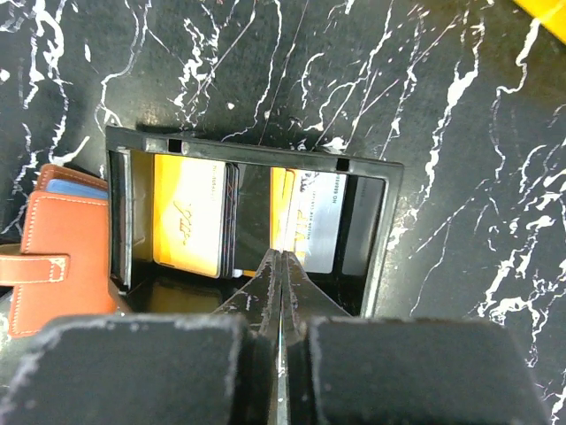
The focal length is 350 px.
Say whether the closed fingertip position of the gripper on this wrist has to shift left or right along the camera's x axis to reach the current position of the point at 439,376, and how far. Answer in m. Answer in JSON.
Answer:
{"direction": "right", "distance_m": 0.016}

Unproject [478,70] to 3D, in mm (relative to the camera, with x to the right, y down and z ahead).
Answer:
(142, -108, 253)

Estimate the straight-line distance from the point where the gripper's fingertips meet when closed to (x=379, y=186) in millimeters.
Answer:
88

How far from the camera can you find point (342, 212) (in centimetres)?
26.4

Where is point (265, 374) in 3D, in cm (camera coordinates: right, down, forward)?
(-0.3, 2.4, 5.2)

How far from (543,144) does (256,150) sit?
23.6 centimetres

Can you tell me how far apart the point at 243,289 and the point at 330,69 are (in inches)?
7.77

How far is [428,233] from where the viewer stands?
285mm

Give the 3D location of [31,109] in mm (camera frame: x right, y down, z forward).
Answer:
(-180, -76, 242)

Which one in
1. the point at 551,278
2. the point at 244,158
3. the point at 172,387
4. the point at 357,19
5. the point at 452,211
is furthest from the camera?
the point at 551,278

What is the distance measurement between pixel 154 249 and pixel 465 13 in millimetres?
280

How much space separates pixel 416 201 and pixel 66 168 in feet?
0.859

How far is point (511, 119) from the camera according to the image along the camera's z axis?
26.4cm

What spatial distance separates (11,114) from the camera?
24.2 cm

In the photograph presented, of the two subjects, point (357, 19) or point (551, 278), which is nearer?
point (357, 19)

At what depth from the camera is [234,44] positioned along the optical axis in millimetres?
239

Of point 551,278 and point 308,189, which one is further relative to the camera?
point 551,278

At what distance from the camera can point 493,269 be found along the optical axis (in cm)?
29.8

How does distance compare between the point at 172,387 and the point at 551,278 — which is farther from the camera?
the point at 551,278

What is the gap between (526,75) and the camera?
25.6cm

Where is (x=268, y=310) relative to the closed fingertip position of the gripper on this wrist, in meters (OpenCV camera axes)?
(-0.003, 0.004, -0.064)

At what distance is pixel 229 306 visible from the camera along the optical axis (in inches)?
3.47

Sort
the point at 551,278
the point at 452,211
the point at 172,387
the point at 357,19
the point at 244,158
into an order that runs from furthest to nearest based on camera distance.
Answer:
the point at 551,278 → the point at 452,211 → the point at 357,19 → the point at 244,158 → the point at 172,387

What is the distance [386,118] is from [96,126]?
21.1 centimetres

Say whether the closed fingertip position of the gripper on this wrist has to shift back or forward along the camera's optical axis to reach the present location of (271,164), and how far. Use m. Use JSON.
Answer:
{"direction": "forward", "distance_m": 0.043}

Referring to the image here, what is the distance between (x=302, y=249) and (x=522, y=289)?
205 mm

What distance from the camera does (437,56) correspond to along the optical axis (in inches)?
9.79
